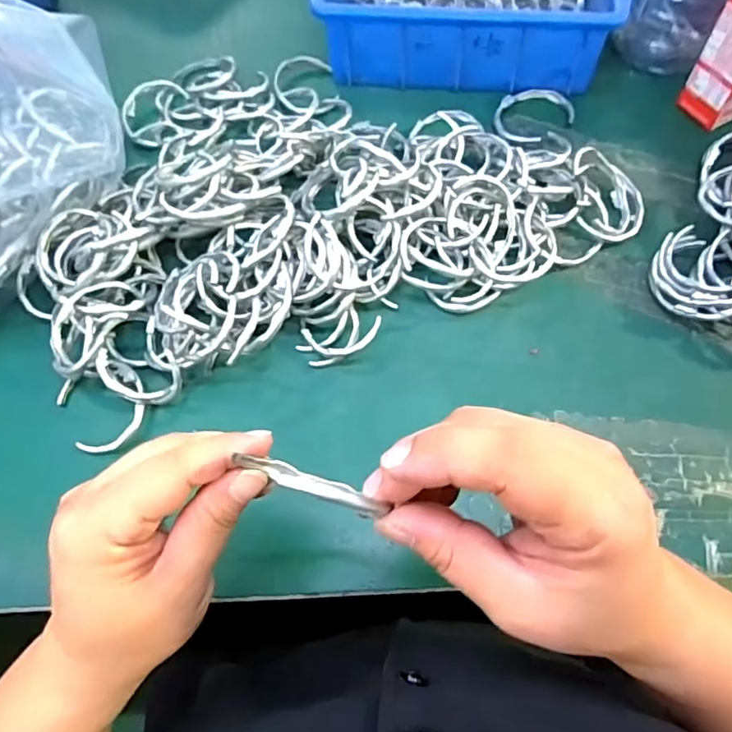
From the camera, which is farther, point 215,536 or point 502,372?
point 502,372

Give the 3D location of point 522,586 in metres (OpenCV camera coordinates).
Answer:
(0.050, 0.071, 0.176)

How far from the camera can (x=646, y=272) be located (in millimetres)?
396

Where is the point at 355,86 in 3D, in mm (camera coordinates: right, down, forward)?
(-9, -245, 494)

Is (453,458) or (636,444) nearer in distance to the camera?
(453,458)

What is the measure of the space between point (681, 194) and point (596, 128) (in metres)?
0.114

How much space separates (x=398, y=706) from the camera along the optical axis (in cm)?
20.7

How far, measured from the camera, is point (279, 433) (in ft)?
1.184

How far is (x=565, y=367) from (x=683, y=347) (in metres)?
0.081

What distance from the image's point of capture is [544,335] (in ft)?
1.254

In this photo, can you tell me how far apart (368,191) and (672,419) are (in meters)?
0.248

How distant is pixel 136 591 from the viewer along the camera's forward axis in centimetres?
20.4

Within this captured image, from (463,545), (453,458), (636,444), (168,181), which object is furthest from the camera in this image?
(168,181)

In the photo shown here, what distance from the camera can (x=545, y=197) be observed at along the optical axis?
0.402 meters

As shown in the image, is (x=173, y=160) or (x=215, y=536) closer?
(x=215, y=536)

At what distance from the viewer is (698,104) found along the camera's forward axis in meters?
0.442

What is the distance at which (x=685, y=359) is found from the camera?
14.51 inches

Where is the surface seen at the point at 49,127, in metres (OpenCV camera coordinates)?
(-0.218, -0.164, 0.391)

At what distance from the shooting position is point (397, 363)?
38.0 cm

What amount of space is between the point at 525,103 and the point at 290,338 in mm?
286

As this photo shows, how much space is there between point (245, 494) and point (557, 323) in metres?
0.256

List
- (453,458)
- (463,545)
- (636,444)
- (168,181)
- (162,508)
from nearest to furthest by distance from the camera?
1. (453,458)
2. (463,545)
3. (162,508)
4. (636,444)
5. (168,181)

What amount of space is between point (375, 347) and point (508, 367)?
3.64 inches
